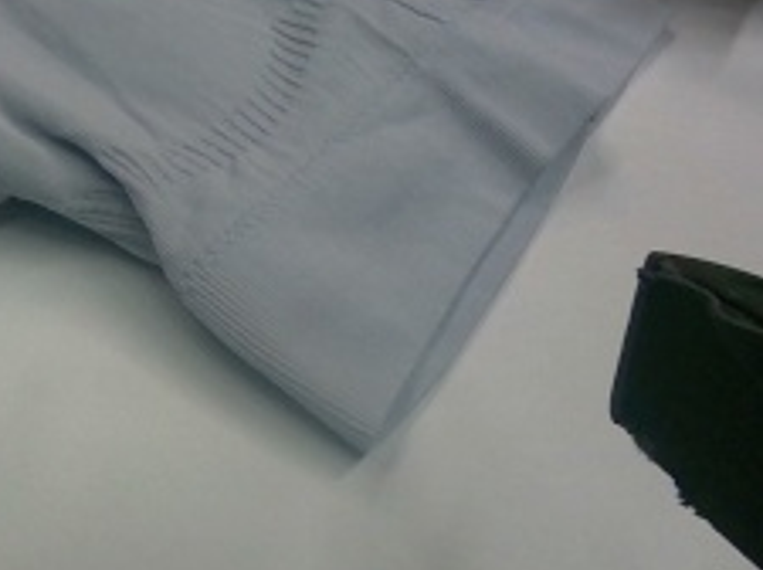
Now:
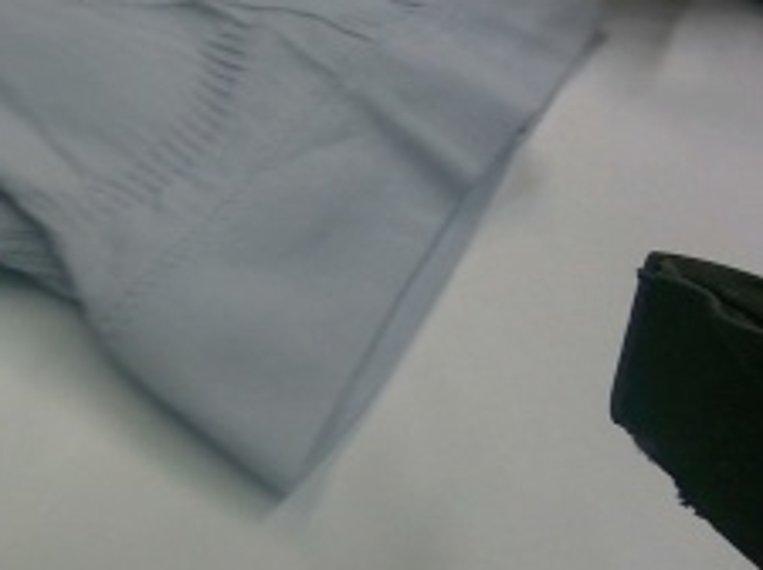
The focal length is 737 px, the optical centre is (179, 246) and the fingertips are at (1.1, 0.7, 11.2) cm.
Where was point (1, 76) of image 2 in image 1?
[78, 44]
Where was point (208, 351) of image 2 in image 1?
[286, 310]
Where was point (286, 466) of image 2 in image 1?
[365, 424]
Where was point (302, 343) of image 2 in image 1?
[378, 308]
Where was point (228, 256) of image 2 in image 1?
[305, 221]
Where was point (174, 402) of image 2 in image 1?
[252, 358]
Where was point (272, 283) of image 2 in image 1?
[348, 250]
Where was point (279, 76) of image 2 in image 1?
[353, 53]
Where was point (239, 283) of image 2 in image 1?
[315, 247]
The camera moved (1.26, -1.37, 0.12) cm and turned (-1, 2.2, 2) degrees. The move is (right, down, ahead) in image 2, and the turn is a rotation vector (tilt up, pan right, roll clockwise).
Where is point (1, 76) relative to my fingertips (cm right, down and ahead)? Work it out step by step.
In image 1: (78, 44)
Lens distortion: small
Without the rotation = (78, 44) rotated by (1, -2.2, -2) degrees = (41, 33)
Shift in y = 33 − 76 = -43 px
Pixels from centre = 33 − 246 = -213 px
Depth = (focal length × move down − pixels from centre × move ahead) / shift = (737 × (-1.37) − (-213) × 0.12) / (-43) = (-1009.69 − (-25.56)) / (-43) = -984.13 / (-43) = 22.9 cm
Right of the camera = (x − centre x) × depth / focal length = (1 − 179) × 22.9 / 737 = -5.5 cm
Down from the camera = (y − centre y) × depth / focal length = (76 − 246) × 22.9 / 737 = -5.3 cm
Offset = (right, down, depth) − fingertips = (-5.5, -5.3, 22.9) − (1.1, 0.7, 11.2) = (-6.6, -6.0, 11.7) cm
Would closing now pinch that exact spot? no
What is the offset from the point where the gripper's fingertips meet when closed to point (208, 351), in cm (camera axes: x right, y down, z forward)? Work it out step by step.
In image 1: (286, 310)
Lens distortion: small
Without the rotation = (286, 310) rotated by (1, -2.2, -2) degrees = (259, 294)
Shift in y = 294 − 351 = -57 px
Pixels from centre = 294 − 246 = 48 px
Depth = (focal length × move down − pixels from centre × move ahead) / shift = (737 × (-1.37) − 48 × 0.12) / (-57) = (-1009.69 − 5.76) / (-57) = -1015.45 / (-57) = 17.8 cm
Right of the camera = (x − centre x) × depth / focal length = (208 − 179) × 17.8 / 737 = 0.7 cm
Down from the camera = (y − centre y) × depth / focal length = (351 − 246) × 17.8 / 737 = 2.5 cm
Offset = (right, down, depth) − fingertips = (0.7, 2.5, 17.8) − (1.1, 0.7, 11.2) = (-0.4, 1.8, 6.6) cm
Would closing now pinch that exact spot? no
